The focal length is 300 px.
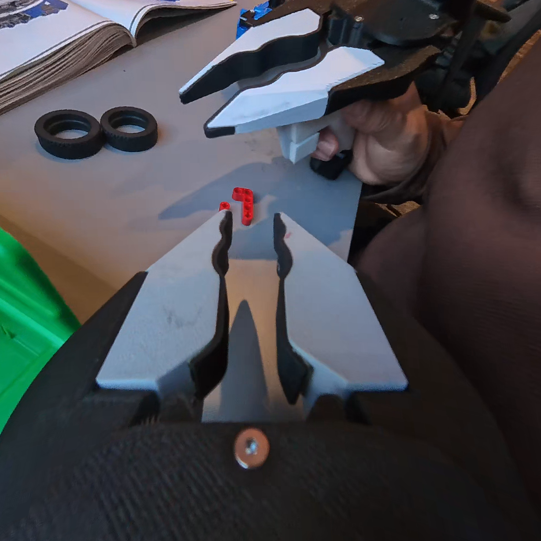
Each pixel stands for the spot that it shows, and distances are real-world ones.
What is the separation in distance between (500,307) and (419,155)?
0.142 meters

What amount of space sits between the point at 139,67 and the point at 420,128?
0.919 feet

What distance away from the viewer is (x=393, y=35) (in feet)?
0.505

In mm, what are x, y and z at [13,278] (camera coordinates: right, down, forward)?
(-69, 1, 76)

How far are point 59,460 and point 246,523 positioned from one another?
34 mm

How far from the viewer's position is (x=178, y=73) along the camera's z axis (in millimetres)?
297

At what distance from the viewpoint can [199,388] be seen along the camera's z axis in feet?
0.244

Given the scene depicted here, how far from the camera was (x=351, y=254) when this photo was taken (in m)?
0.254

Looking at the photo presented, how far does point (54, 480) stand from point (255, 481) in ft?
0.103

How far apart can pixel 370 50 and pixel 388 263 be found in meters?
0.138

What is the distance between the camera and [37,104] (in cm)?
22.2

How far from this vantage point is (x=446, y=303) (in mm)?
174

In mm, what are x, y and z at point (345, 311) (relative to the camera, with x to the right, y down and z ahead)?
(20, 10, 83)

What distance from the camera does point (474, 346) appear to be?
15.6 cm

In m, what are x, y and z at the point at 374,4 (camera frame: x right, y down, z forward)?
(0.064, -0.163, 0.167)

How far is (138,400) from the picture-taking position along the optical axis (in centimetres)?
6.2

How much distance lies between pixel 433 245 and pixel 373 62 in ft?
0.370

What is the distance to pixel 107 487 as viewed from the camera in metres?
0.048
